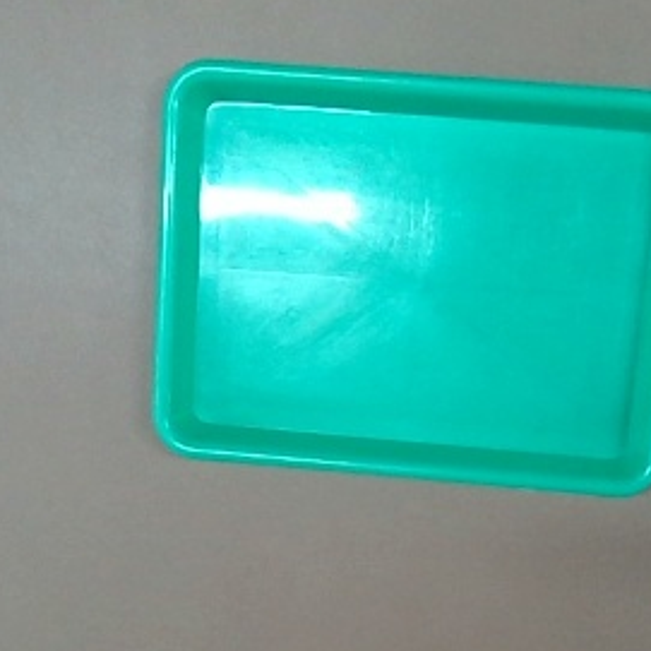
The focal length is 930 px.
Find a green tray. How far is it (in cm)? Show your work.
Pixel: (428, 275)
Endpoints: (412, 476), (438, 78)
Apparent size = sqrt((438 - 412)**2 + (476 - 78)**2) = 399 px
Actual size ~ 25.0 cm
Distance = focal length * actual size / apparent size = 930 * 25.0 / 399 = 58.3 cm
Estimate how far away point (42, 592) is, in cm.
66.6
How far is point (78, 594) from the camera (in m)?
0.67
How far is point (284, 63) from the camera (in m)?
0.59
